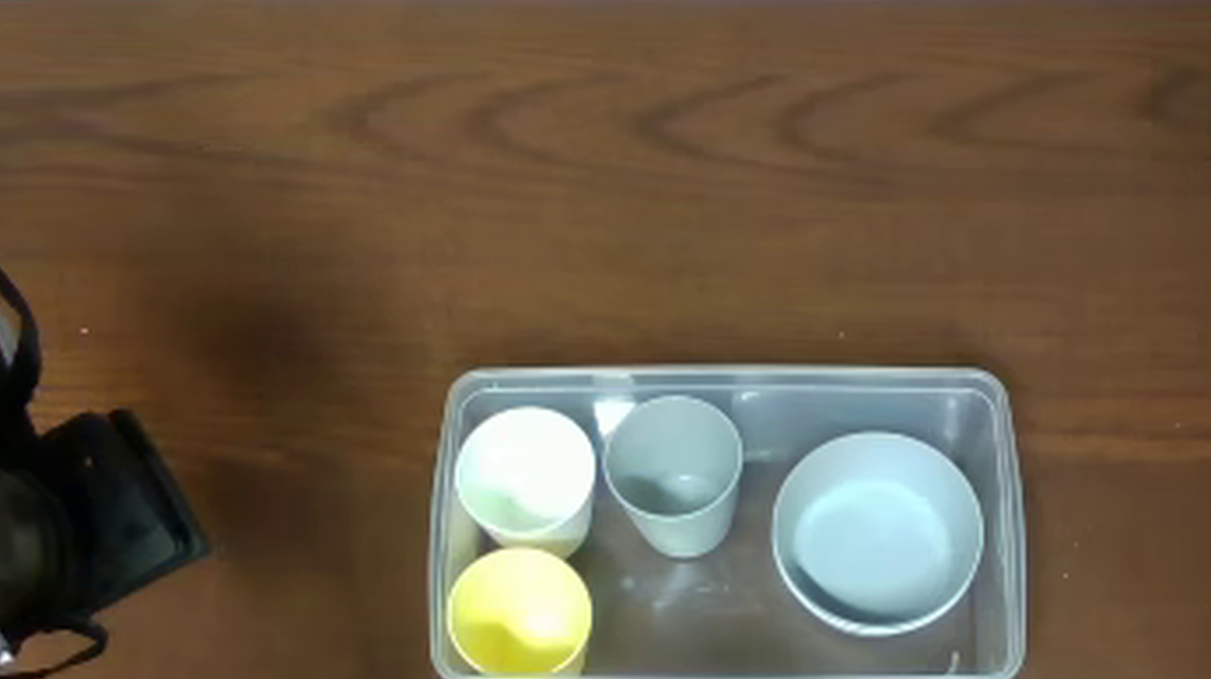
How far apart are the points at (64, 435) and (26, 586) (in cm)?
8.7
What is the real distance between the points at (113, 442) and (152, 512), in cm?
3.0
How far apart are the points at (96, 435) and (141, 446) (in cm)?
2.8
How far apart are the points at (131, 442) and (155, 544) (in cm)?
5.1
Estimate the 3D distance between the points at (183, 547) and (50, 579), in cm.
6.6
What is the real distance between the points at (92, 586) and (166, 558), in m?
0.030
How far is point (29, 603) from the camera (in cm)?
56.9
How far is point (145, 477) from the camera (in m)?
0.634
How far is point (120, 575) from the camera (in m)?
0.615
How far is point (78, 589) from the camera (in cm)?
60.9
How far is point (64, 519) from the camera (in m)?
0.581
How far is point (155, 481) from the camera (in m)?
0.635
